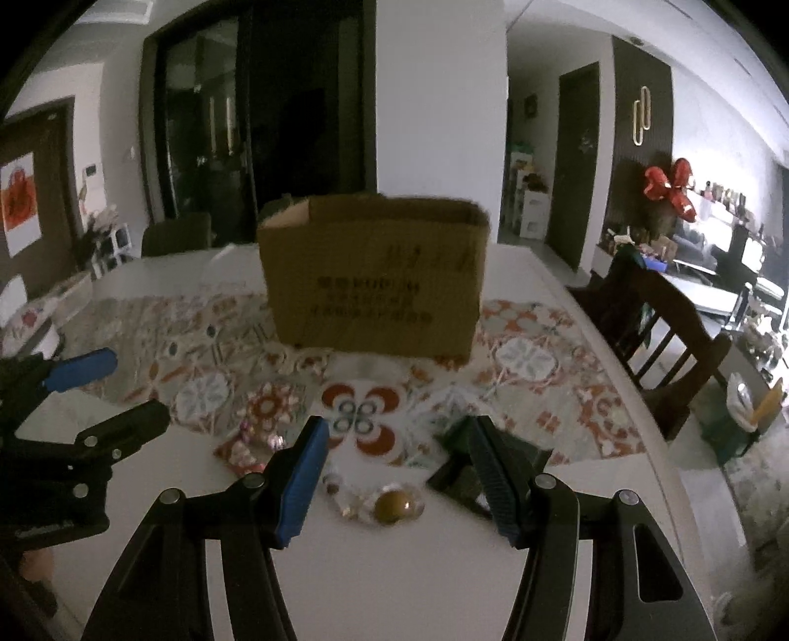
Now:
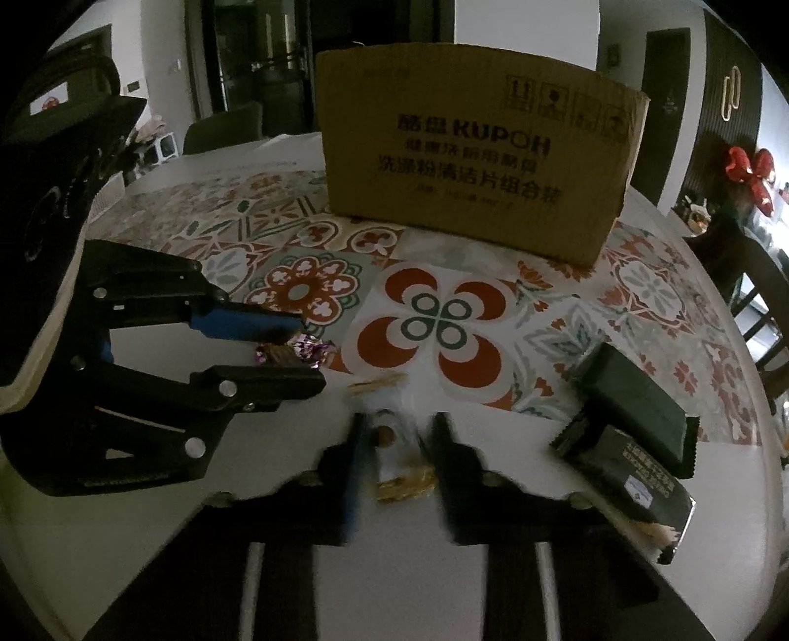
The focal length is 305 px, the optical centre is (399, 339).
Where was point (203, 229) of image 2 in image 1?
[183, 351]
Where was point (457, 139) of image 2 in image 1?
[358, 291]
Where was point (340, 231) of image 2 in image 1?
[287, 357]
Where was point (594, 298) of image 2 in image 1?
[468, 381]
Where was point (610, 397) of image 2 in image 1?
[464, 449]
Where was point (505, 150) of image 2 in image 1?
[390, 294]
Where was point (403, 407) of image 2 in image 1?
[336, 470]
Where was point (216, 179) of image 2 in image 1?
[180, 297]
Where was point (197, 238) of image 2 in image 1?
[180, 360]
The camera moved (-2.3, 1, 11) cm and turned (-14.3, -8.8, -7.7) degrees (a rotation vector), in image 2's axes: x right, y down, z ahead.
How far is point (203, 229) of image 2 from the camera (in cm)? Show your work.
Same point in image 1: (183, 351)
Lens distortion: too large to triangulate
Estimated depth: about 26.6 cm
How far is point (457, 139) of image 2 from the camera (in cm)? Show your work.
Same point in image 1: (358, 291)
Lens distortion: too large to triangulate
Estimated depth: about 16.6 cm
